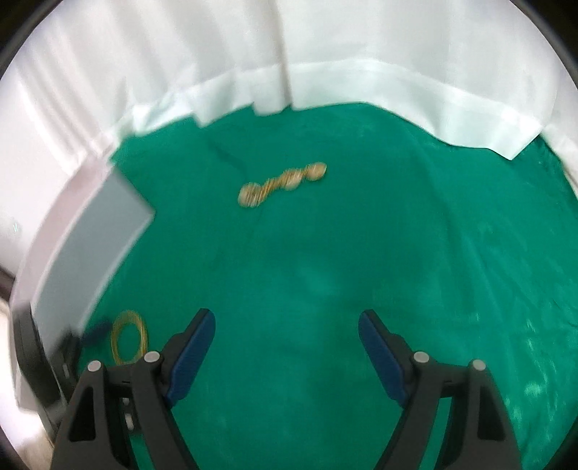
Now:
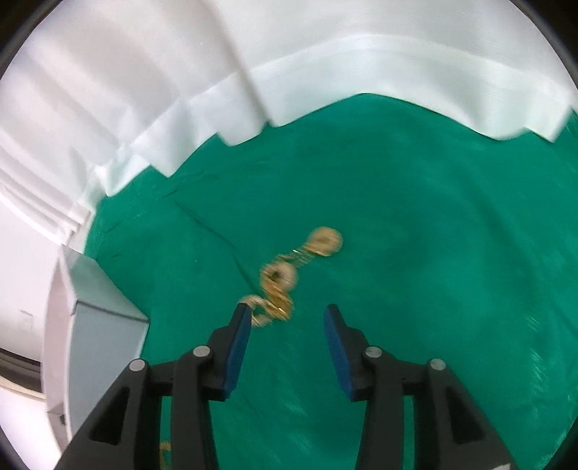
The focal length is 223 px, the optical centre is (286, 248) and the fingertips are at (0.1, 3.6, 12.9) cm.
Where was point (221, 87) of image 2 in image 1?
[266, 70]
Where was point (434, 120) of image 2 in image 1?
[407, 126]
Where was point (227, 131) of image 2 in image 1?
[260, 102]
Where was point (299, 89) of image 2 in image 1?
[318, 87]
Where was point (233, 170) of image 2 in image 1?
[256, 128]
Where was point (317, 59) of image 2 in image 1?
[336, 70]
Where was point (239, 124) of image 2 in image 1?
[270, 98]
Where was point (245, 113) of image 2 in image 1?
[277, 92]
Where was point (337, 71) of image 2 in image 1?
[348, 82]
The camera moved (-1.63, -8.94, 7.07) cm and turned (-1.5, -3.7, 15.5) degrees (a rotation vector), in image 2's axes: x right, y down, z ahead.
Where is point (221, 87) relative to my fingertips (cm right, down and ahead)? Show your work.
Same point in image 1: (266, 70)
Lens distortion: too large to triangulate
Depth by eye ≈ 18.9 cm
Right of the camera ≈ -7.1 cm
Down from the camera ≈ -17.6 cm
From the fingertips = (right, down, depth) - fingertips = (-7.1, -17.6, 18.9) - (0.1, 3.6, 12.9) = (-7.2, -21.2, 6.0) cm
Between the fingers? no
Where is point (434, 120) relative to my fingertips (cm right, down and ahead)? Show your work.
Same point in image 1: (407, 126)
Lens distortion: too large to triangulate
Depth by eye ≈ 13.8 cm
Right of the camera ≈ 12.9 cm
Down from the camera ≈ -11.1 cm
From the fingertips = (right, down, depth) - fingertips = (12.9, -11.1, 13.8) - (0.1, 3.6, 12.9) = (12.8, -14.7, 0.9) cm
Between the fingers? no
